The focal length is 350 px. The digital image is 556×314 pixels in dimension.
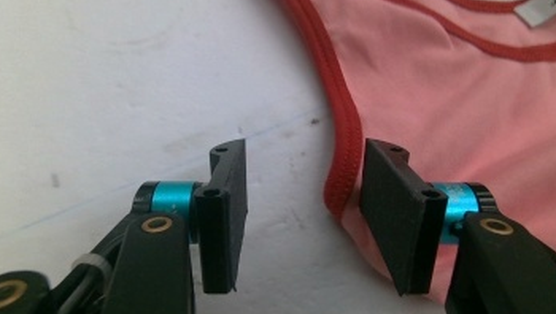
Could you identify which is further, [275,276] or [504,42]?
[504,42]

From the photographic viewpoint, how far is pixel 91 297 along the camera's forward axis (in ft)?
0.201

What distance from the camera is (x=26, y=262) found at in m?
0.102

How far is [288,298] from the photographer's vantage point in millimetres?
106

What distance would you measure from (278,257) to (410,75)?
0.095 metres

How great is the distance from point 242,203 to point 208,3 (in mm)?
112

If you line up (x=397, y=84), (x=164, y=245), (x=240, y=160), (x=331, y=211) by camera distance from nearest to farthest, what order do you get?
(x=164, y=245) → (x=240, y=160) → (x=331, y=211) → (x=397, y=84)

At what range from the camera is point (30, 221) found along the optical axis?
0.108 metres

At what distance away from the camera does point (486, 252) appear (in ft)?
0.204

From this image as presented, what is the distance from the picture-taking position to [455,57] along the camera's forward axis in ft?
0.517

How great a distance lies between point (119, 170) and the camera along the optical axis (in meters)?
0.119

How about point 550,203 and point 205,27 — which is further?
point 205,27

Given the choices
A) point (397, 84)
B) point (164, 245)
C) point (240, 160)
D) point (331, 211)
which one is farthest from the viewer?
point (397, 84)

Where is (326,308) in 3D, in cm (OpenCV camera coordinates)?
(1.5, 4.7, 10.5)

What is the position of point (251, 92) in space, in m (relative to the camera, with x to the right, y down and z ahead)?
(-0.011, -0.026, 0.141)

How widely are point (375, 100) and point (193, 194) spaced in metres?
0.086

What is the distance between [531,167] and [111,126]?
0.150 meters

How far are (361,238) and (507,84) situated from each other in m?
0.100

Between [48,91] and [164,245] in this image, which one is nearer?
[164,245]

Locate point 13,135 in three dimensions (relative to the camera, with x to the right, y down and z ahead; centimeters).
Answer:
(-9.4, -0.8, 12.1)

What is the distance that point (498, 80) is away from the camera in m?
0.153

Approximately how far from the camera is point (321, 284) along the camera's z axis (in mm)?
109
